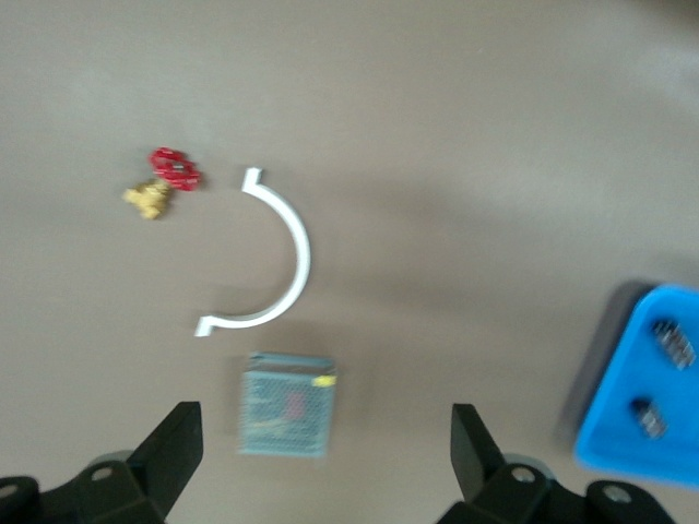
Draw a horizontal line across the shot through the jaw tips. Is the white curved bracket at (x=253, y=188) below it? no
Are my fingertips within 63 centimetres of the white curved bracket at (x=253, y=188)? yes
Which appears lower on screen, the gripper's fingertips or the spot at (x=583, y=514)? the spot at (x=583, y=514)
